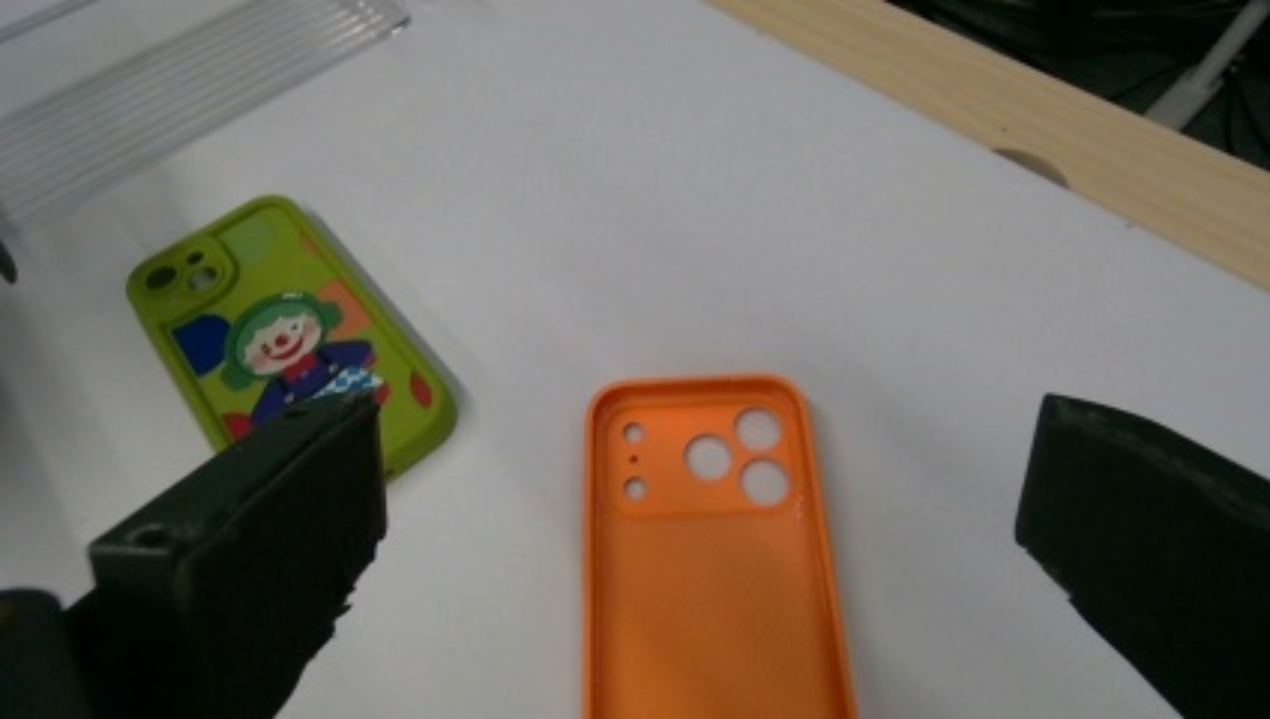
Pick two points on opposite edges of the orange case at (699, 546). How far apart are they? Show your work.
Physical size ≈ 7.6 cm
Endpoints: (585, 546), (828, 546)
Size in pixels = 828 - 585 = 243 px
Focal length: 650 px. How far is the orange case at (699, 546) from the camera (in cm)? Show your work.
Depth = focal length · physical size / size in pixels = 650 · 7.6 / 243 = 20.3 cm
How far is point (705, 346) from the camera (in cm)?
24.7
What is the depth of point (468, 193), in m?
0.298
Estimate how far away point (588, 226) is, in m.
0.283
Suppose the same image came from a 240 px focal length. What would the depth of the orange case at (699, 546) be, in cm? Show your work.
Depth = focal length · physical size / size in pixels = 240 · 7.6 / 243 = 7.5 cm
